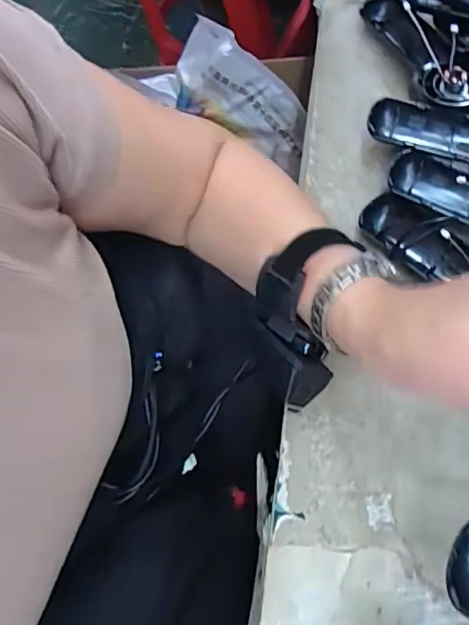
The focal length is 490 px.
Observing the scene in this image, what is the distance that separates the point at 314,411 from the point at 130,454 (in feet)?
0.538

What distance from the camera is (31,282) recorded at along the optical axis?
0.229m

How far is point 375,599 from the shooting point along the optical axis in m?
0.310

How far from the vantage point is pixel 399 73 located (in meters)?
0.384

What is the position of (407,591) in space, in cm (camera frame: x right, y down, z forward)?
(10.7, 16.1, 30.6)

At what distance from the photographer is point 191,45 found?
2.540 feet

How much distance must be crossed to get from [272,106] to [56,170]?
641mm

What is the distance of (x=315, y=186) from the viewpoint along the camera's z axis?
378 mm

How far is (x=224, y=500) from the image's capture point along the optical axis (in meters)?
0.455

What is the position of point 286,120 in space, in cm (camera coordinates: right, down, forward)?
(9.3, -33.2, 80.2)

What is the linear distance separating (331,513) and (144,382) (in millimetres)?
154

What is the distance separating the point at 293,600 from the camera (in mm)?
321

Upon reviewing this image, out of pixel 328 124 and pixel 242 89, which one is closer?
pixel 328 124

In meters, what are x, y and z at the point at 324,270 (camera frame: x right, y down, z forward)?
(0.052, -0.026, 0.268)

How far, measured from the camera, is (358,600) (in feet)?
1.024

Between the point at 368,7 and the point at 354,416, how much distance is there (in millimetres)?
348

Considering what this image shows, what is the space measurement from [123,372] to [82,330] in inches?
1.91

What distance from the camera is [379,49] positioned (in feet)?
1.277

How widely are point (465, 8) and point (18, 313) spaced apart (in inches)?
15.43
